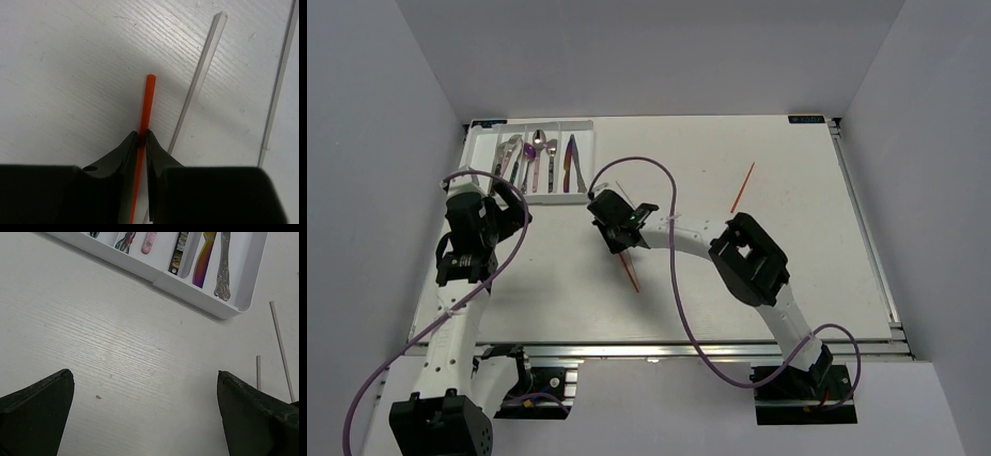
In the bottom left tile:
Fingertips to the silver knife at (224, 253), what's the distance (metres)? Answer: 0.329 m
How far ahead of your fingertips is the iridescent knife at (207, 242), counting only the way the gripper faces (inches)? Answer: 11.7 in
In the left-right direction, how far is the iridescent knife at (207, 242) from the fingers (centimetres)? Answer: right: 8.8 cm
